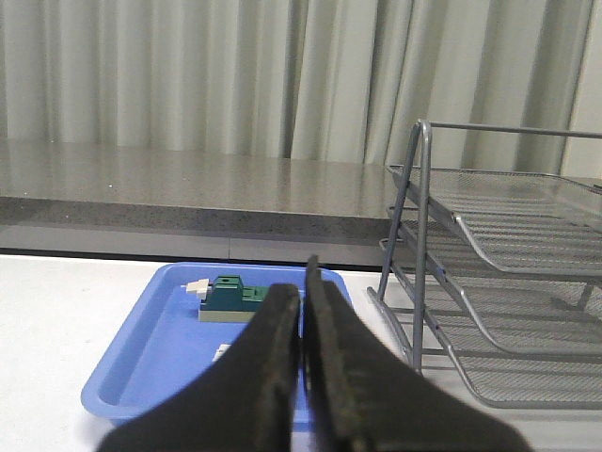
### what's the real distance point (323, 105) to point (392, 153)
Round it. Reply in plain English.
About 0.2 meters, straight-line.

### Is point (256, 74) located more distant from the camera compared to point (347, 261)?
yes

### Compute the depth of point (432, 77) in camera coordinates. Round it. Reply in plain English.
About 1.3 meters from the camera.

